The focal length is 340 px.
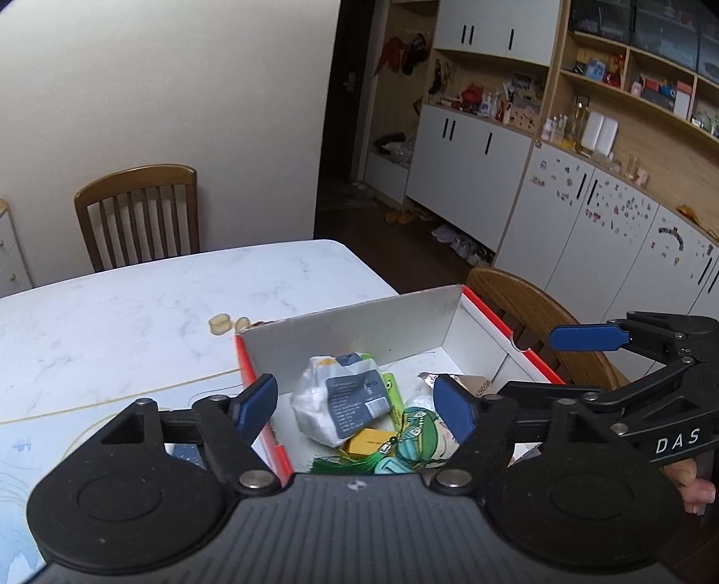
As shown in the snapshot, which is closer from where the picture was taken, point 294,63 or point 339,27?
point 294,63

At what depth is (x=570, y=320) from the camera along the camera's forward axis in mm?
524

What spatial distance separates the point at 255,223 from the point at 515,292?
42.20 inches

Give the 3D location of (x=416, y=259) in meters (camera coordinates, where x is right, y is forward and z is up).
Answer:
(0.404, 2.252, 0.265)

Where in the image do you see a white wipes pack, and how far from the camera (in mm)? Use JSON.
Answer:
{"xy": [344, 400], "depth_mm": 319}

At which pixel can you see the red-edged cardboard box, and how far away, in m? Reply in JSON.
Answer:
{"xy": [488, 315], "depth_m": 0.379}

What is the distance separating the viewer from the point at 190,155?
3.368ft

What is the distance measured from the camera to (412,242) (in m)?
2.460

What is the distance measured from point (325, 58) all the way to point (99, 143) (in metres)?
0.883

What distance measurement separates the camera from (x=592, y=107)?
143.2 cm

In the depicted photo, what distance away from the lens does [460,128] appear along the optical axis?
2033 millimetres

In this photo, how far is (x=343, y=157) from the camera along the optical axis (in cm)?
305.8

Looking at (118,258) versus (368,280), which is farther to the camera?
(118,258)

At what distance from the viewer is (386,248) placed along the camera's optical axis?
7.612 feet

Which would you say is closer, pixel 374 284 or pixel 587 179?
pixel 374 284

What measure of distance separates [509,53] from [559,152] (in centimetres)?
72.3

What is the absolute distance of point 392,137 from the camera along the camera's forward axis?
283.6 cm

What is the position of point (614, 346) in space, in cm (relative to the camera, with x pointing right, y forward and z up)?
(16.3, 16.6, -3.0)

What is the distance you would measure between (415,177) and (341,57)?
1.320 metres
